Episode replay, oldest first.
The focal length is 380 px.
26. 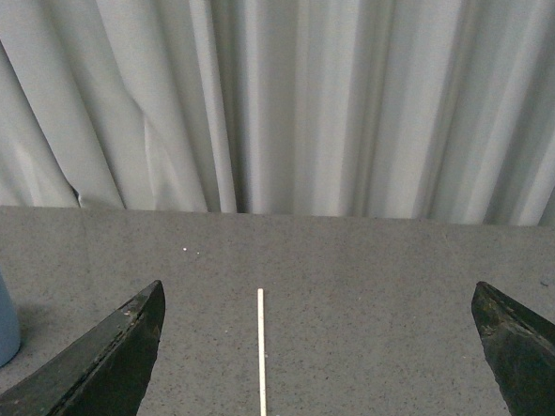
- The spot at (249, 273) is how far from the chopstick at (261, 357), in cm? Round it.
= 14
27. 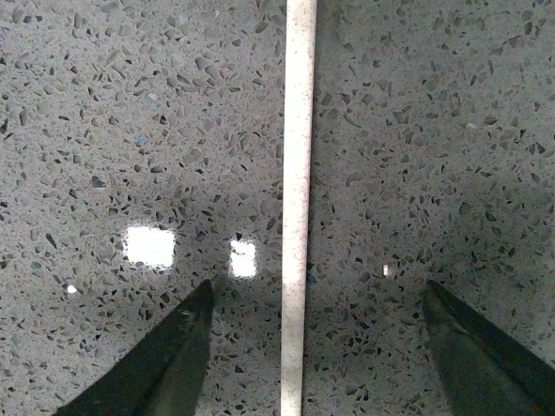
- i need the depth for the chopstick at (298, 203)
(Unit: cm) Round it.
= 9
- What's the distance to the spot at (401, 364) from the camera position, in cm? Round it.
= 10
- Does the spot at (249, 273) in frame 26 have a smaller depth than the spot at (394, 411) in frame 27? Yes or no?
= No.
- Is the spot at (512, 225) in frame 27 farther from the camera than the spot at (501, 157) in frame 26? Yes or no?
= No.
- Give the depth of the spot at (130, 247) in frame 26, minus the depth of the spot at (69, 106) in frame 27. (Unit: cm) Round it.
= 49
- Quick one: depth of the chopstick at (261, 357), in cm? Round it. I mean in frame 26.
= 41
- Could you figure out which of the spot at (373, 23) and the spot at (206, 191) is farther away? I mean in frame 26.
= spot at (206, 191)
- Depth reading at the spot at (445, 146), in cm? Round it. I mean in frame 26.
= 65
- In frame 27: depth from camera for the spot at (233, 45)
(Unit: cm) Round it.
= 9
